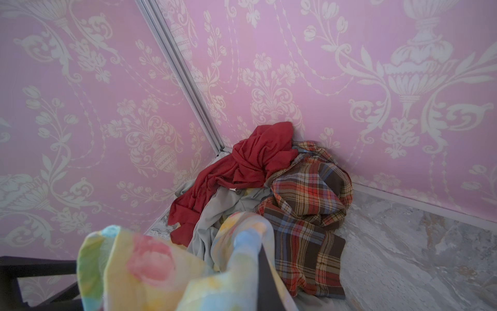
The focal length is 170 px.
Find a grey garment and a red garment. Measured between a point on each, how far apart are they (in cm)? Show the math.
Grey garment: at (228, 202), depth ≈ 47.8 cm
Red garment: at (263, 153), depth ≈ 46.9 cm
Difference across the image ≈ 15.6 cm
Depth difference = 47.8 - 46.9 = 0.9 cm
Straight-line distance = √(difference across the image² + depth difference²) = √(15.6² + 0.9²) = 15.6 cm
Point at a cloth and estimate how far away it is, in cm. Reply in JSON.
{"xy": [304, 212], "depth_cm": 31.8}
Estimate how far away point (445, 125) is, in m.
0.284
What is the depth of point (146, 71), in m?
0.528
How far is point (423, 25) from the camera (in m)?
0.233
